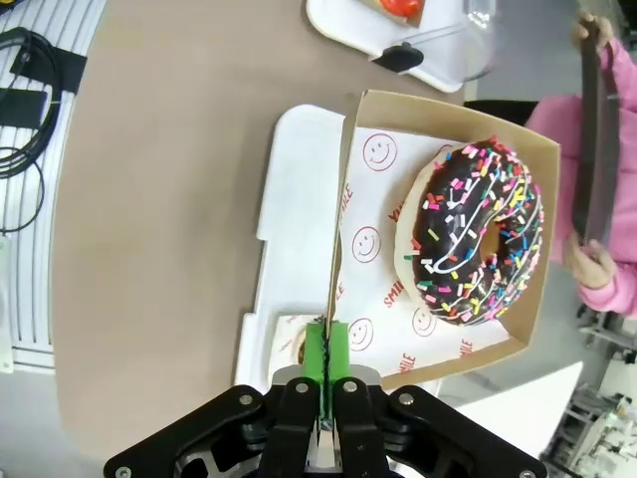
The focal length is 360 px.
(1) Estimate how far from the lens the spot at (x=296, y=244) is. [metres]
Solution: Depth: 0.487 metres.
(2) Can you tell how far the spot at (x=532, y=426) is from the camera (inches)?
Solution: 45.9 inches.
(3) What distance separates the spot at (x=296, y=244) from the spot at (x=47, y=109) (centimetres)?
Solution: My estimate is 43.6 centimetres.
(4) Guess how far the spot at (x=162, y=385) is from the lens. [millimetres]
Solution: Close to 437 millimetres.
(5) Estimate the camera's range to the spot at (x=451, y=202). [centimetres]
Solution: Looks like 15.3 centimetres.
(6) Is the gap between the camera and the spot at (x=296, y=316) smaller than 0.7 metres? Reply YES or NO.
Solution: YES
